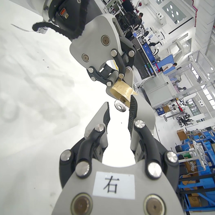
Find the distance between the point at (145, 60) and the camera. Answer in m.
About 2.734 m from the camera.
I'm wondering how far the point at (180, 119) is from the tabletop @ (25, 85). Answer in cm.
Just about 771.2 cm.
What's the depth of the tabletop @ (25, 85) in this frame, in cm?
It's about 21.3 cm away.
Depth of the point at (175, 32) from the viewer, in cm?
It's 465.5 cm away.
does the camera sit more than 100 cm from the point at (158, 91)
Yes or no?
yes
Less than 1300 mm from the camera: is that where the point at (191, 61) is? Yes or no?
no
